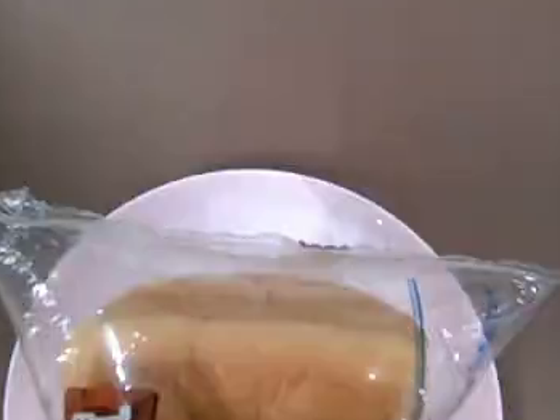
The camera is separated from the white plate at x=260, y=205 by 24.6 centimetres.
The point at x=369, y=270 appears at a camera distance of 22.0 centimetres.
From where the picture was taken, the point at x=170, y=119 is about 26.3 centimetres away.
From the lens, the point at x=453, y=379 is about 21.5 centimetres away.
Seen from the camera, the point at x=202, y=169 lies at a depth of 26.0 centimetres.
